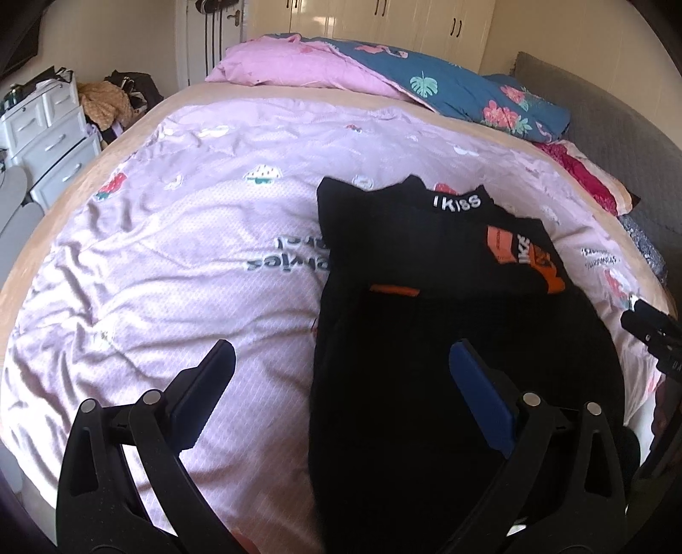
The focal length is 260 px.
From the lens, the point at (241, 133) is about 17.6 inches away.
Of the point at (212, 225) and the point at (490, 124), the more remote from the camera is the point at (490, 124).
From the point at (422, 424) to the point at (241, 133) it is 21.5 inches.
